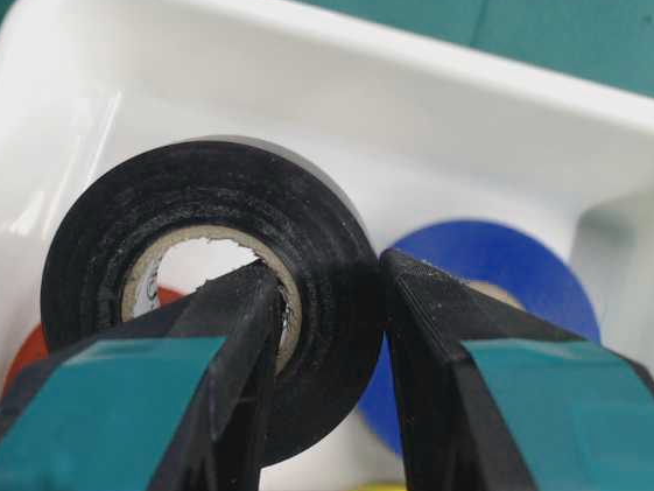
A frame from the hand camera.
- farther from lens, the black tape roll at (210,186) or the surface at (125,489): the black tape roll at (210,186)
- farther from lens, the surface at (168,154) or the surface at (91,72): the surface at (91,72)
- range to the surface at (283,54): 8.2 inches
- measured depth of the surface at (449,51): 7.7 inches
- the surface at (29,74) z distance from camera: 8.0 inches
